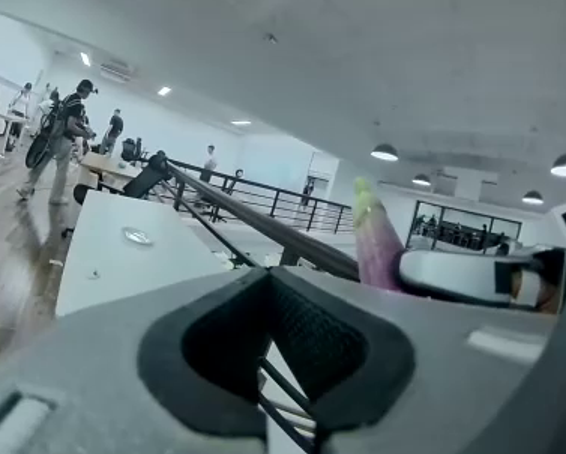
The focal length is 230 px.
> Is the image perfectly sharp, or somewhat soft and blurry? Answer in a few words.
Somewhat soft and blurry
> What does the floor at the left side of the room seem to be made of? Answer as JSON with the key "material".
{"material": "wood"}
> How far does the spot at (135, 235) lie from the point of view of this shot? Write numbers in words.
Ninety-three centimetres
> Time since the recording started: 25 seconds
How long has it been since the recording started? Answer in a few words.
25 seconds
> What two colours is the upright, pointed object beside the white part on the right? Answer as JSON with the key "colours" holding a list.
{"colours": ["purple", "green"]}
